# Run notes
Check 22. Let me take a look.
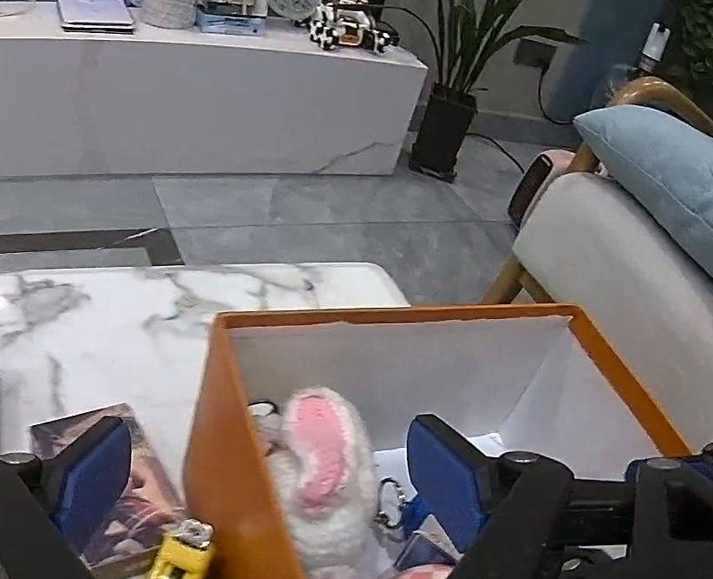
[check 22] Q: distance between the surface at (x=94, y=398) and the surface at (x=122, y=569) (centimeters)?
Roughly 11.9 cm.
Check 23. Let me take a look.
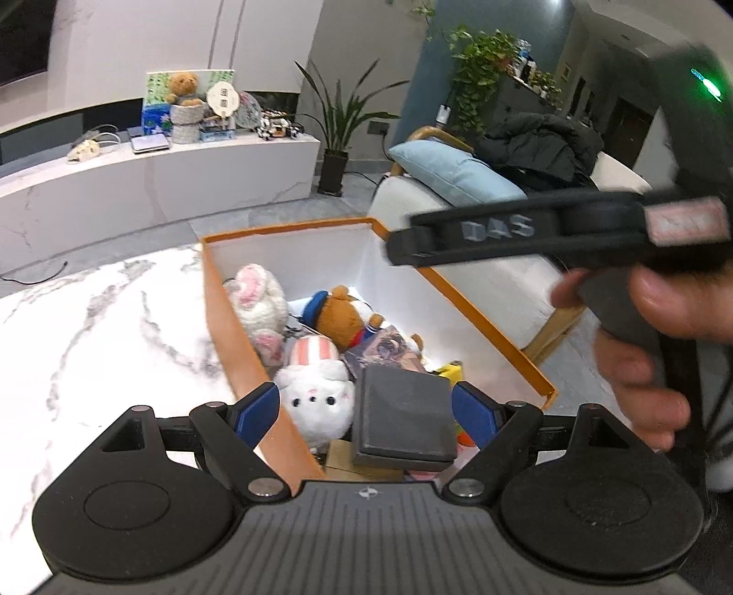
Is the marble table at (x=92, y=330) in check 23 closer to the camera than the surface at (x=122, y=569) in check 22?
No.
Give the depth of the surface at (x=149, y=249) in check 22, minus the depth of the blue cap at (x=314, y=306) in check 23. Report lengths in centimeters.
79.0 cm.
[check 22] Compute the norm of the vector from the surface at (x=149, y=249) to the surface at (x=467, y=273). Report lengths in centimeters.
Roughly 65.7 cm.
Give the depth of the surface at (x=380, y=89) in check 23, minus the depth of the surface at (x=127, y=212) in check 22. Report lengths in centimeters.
29.9 cm.
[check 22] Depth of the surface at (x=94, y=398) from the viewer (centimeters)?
Roughly 35.1 cm.
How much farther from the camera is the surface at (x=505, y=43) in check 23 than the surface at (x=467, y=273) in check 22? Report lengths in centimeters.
26.0 cm.
